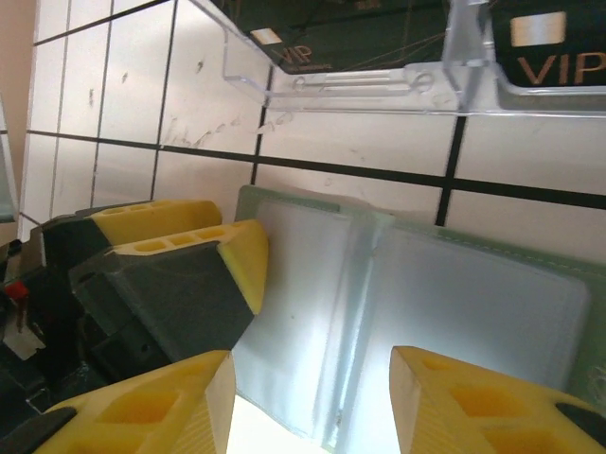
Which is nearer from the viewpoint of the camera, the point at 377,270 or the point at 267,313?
the point at 377,270

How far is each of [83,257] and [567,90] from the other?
201 mm

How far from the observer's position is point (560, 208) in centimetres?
11.1

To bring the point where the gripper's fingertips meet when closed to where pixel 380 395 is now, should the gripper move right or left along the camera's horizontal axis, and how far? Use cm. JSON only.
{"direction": "right", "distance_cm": 2.7}

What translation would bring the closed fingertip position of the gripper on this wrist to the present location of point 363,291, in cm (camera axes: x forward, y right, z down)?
(5.6, 2.2, -1.0)

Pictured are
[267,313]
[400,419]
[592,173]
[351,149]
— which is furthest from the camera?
[267,313]

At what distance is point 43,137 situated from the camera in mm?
410

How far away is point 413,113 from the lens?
0.140 metres

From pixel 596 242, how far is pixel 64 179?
41.5 cm

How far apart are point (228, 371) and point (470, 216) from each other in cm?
9.2

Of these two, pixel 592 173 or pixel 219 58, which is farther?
pixel 219 58

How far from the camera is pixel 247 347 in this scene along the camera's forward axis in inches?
7.63

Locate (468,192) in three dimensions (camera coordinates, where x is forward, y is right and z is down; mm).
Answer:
(127, 57, -13)

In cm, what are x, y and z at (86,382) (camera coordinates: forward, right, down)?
(11.8, -6.9, 4.8)

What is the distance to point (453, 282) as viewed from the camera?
4.96 inches

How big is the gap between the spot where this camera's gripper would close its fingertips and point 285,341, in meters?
0.087

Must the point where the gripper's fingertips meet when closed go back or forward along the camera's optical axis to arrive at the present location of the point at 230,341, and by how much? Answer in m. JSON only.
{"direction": "forward", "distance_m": 0.051}

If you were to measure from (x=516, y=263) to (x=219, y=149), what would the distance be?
16.1 centimetres

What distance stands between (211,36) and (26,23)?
376mm

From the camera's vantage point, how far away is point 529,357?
11.2cm

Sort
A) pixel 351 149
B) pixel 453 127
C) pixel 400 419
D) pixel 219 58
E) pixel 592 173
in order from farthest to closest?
pixel 219 58
pixel 351 149
pixel 453 127
pixel 592 173
pixel 400 419

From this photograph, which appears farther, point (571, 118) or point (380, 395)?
point (380, 395)

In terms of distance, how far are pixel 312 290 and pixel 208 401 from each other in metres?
0.098

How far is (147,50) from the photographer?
268 millimetres

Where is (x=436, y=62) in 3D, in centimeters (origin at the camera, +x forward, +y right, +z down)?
(13.4, 4.8, -6.1)

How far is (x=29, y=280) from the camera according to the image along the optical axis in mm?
127

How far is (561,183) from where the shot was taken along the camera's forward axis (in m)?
0.110
